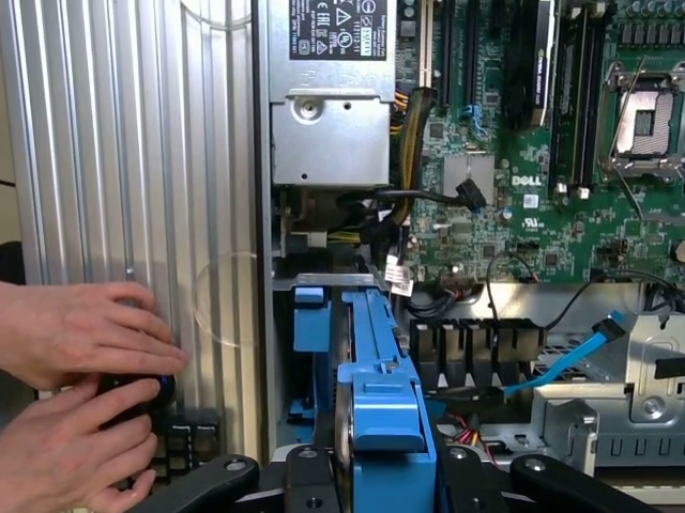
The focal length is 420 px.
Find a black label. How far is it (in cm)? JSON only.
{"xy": [329, 29], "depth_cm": 21.5}
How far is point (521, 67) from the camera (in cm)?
31.7
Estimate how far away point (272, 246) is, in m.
0.253
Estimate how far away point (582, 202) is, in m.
0.379
